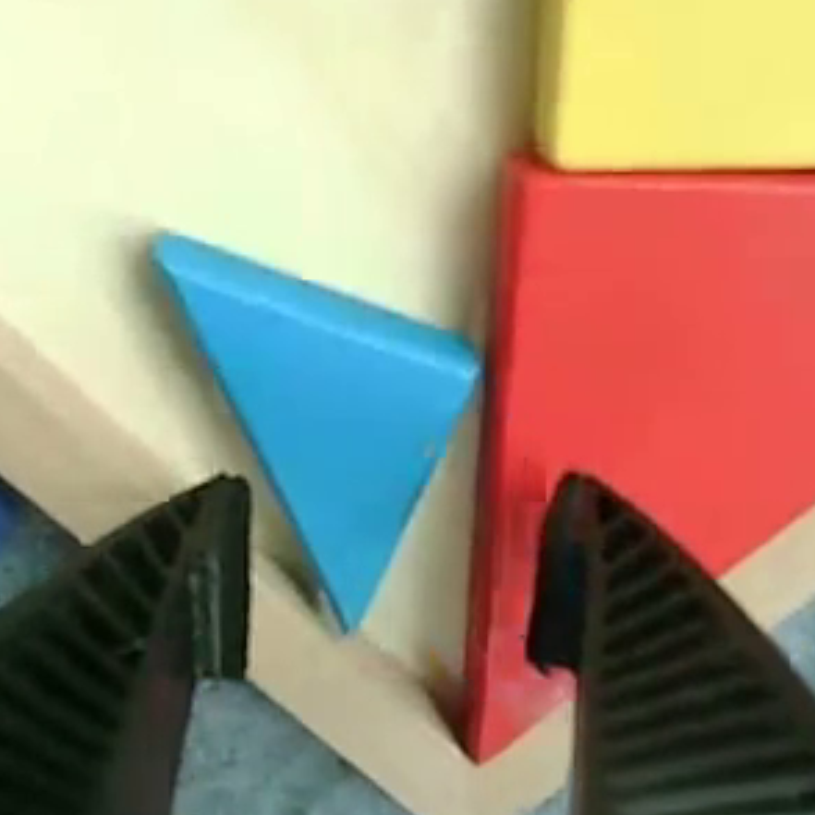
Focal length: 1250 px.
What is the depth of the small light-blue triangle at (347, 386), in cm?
12.5
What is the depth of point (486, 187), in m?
0.124
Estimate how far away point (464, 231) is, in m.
0.125
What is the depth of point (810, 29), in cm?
11.2
